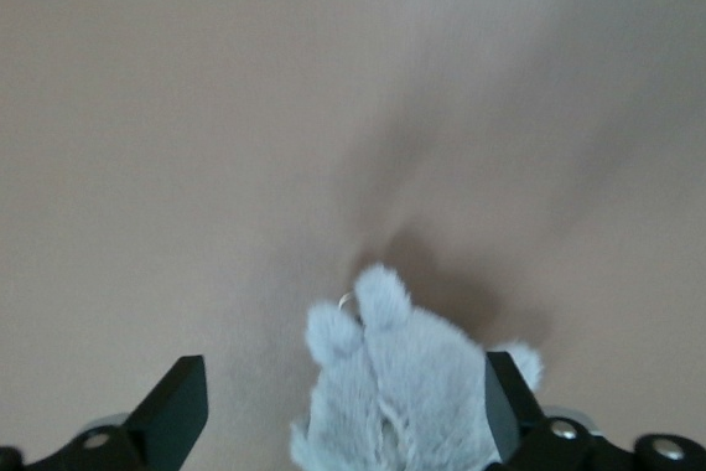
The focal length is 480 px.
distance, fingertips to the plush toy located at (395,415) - 1.5 in
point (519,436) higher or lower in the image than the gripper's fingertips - lower
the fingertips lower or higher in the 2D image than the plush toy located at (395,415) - higher
